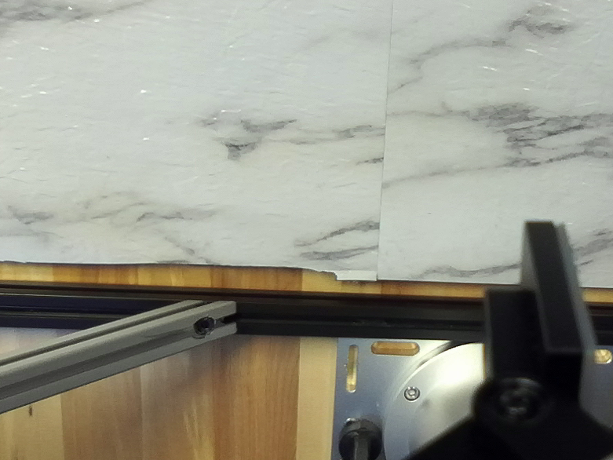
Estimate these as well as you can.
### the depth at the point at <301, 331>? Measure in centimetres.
The point at <301, 331> sits about 48.8cm away.

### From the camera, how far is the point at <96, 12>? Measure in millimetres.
The point at <96, 12> sits about 444mm away.

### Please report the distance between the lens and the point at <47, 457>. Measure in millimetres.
About 534mm from the camera.

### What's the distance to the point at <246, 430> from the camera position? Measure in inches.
Its depth is about 20.5in.

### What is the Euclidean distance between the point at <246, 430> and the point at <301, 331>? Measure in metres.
It comes to 0.080m.

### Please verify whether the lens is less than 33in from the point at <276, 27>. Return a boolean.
True

